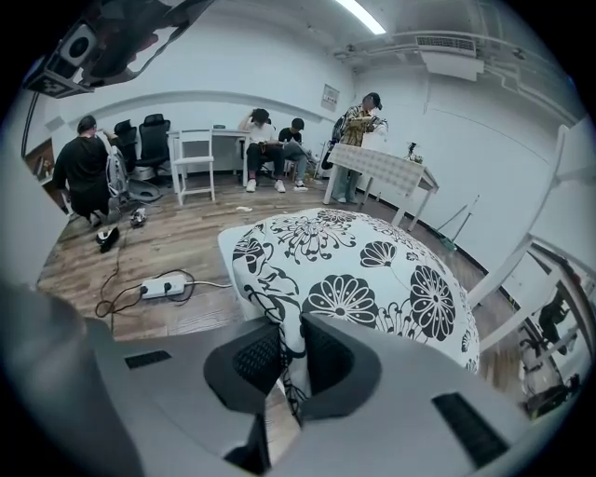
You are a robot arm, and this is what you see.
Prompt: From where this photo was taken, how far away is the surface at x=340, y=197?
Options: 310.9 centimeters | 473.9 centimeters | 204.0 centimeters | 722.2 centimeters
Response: 204.0 centimeters

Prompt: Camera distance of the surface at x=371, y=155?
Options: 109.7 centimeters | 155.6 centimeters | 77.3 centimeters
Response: 109.7 centimeters

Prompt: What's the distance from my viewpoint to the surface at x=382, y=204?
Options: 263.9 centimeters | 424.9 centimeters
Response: 263.9 centimeters

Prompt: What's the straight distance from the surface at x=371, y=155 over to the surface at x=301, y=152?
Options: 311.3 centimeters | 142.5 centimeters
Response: 142.5 centimeters

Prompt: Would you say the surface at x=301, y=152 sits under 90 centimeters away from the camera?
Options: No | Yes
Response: No

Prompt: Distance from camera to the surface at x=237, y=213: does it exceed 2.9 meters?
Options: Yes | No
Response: No

